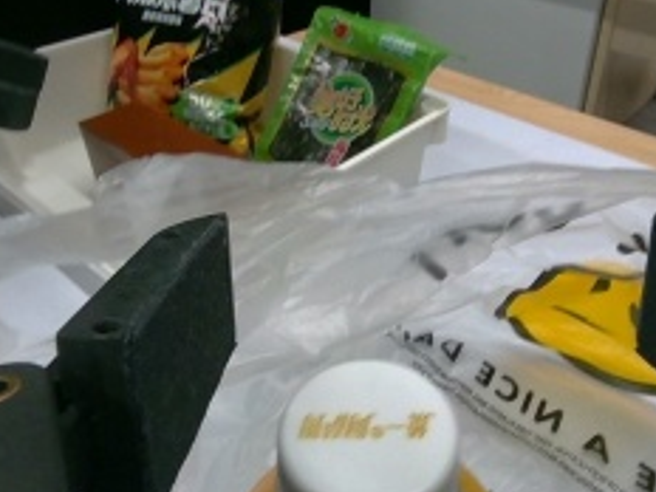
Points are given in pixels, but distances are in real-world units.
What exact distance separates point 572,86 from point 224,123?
4.387 feet

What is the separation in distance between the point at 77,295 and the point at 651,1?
4.671 ft

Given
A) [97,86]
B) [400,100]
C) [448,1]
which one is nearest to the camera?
[400,100]

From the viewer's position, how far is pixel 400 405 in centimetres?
10.1

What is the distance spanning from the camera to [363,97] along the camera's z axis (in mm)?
402

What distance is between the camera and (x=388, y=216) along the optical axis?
242 millimetres

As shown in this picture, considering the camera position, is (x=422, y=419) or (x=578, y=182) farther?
(x=578, y=182)

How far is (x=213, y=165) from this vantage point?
0.209 metres

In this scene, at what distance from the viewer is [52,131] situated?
0.502 meters

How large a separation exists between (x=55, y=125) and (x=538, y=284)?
400 millimetres

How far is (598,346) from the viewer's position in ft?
0.973

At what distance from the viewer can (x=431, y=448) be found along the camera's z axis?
0.312ft

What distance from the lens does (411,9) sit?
5.731ft

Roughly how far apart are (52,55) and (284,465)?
0.470 metres

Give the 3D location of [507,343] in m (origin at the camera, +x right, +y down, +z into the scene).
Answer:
(0.097, 0.052, 0.325)

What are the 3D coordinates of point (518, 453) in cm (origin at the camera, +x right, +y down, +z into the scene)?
(8.7, 9.4, 27.7)

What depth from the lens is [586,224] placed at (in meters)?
0.261

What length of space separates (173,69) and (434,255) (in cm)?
27.8

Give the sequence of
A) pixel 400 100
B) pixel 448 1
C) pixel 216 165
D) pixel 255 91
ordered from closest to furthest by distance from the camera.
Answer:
pixel 216 165 → pixel 400 100 → pixel 255 91 → pixel 448 1

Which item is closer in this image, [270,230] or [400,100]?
[270,230]

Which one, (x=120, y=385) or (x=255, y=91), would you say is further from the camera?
(x=255, y=91)

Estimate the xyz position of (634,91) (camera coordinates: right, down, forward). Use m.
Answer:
(0.915, -0.459, 1.729)
